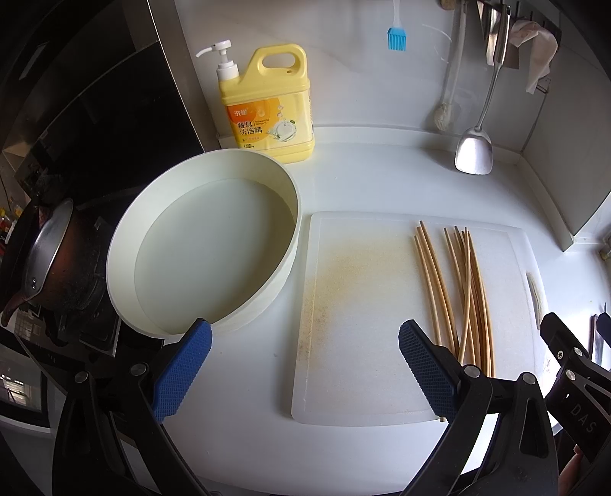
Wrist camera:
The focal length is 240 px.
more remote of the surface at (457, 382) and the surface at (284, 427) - The surface at (284, 427).
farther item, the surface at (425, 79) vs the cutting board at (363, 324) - The surface at (425, 79).
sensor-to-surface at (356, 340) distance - 24.0 centimetres.
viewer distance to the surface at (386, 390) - 20.8 centimetres.
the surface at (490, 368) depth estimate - 19.1 centimetres.
